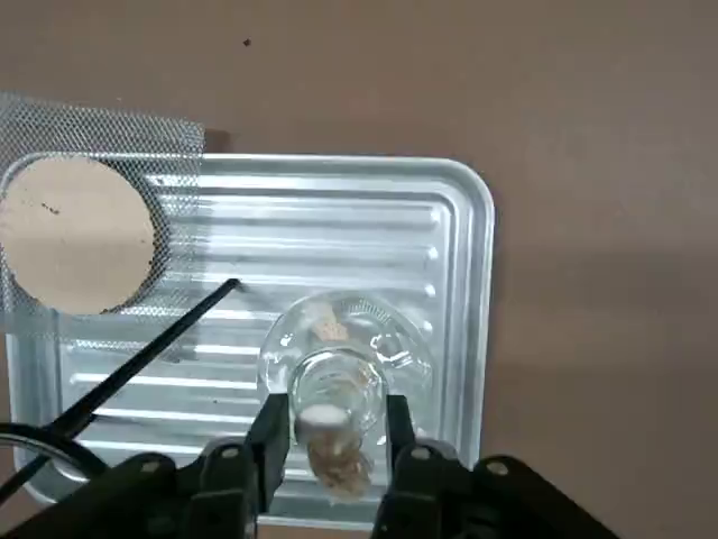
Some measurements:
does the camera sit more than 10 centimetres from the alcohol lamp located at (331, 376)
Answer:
yes
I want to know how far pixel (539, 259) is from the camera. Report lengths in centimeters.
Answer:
22.6 centimetres
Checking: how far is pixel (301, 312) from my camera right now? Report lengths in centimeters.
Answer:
21.9 centimetres
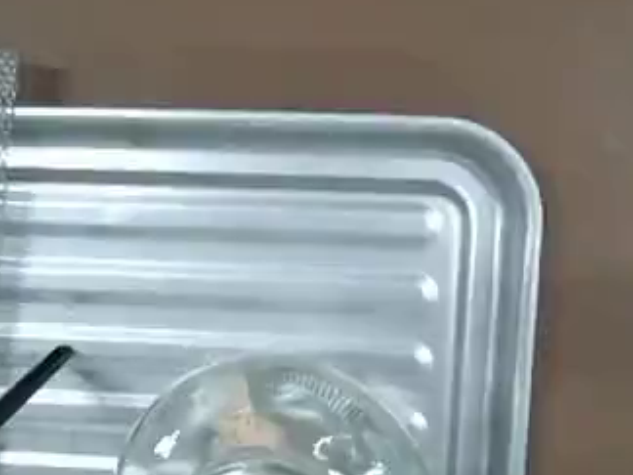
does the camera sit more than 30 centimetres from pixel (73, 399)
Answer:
no
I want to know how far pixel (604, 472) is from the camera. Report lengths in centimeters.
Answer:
22.2 centimetres
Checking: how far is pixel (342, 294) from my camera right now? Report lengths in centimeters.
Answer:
22.1 centimetres
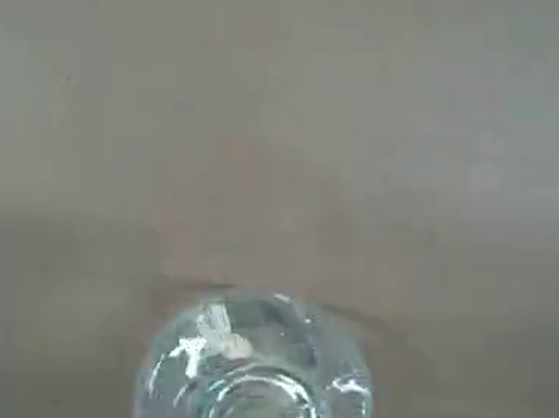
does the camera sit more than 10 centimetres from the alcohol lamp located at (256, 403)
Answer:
yes
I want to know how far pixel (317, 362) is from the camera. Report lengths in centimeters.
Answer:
20.9 centimetres
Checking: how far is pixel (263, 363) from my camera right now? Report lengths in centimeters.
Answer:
18.6 centimetres
